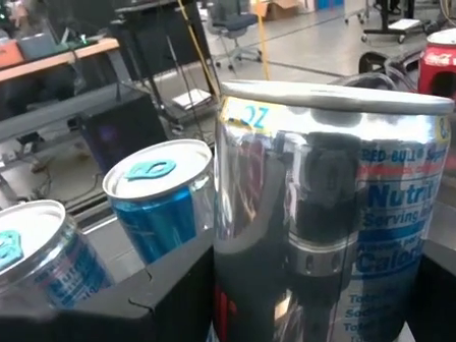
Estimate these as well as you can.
Prompt: Find: distance between gripper tips and the silver-and-blue can. Answer in a sentence.
Response: The Euclidean distance from the gripper fingertips to the silver-and-blue can is 1.8 inches.

